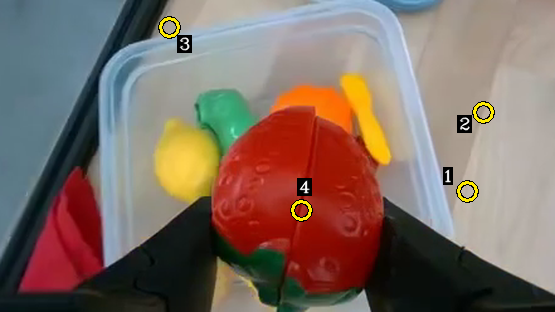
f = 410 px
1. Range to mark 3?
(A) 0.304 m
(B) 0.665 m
A
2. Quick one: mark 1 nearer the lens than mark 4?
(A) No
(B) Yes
A
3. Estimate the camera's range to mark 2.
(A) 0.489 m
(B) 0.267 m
B
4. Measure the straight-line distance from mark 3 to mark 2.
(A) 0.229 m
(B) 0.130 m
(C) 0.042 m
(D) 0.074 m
A
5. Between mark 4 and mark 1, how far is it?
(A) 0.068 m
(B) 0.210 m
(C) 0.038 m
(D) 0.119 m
B
